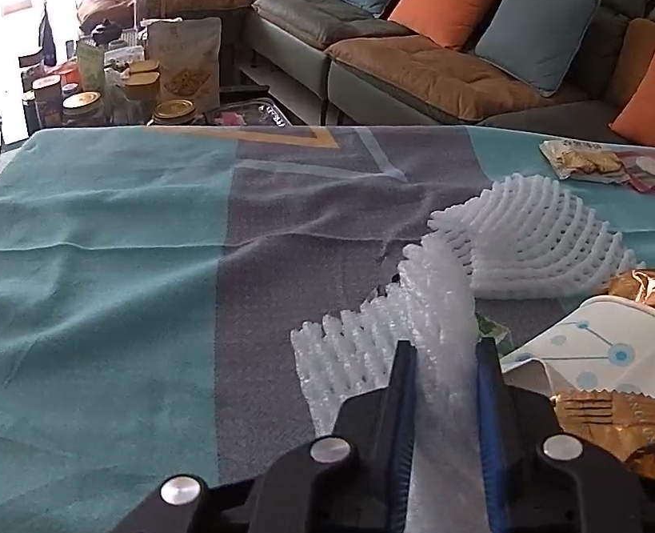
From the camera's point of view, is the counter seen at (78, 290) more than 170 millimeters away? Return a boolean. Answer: True
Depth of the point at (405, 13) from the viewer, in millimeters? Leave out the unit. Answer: 1772
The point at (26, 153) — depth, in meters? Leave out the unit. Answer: 0.303
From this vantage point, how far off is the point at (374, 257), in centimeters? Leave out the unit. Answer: 24.6
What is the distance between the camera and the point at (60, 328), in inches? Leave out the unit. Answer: 7.6
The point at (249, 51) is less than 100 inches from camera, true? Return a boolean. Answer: True
